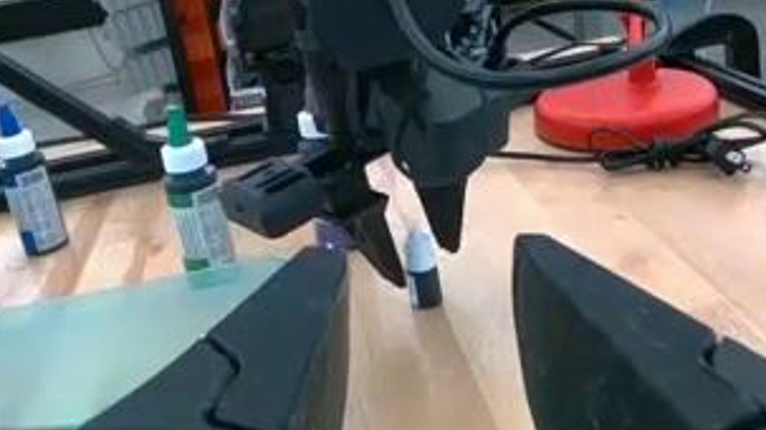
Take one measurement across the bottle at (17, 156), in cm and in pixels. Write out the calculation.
Real size ≈ 11.6 cm
Edge pixels: (1, 104), (48, 251)
Apparent size = √((48 − 1)² + (251 − 104)²) = 154 px
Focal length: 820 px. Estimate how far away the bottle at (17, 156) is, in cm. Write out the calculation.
Distance = focal length × real size ÷ apparent size = 820 × 11.6 ÷ 154 = 61.8 cm
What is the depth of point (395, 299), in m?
0.48
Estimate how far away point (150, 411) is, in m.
0.06
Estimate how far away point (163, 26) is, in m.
2.70
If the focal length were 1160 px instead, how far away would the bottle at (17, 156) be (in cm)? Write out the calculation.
Distance = focal length × real size ÷ apparent size = 1160 × 11.6 ÷ 154 = 87.4 cm
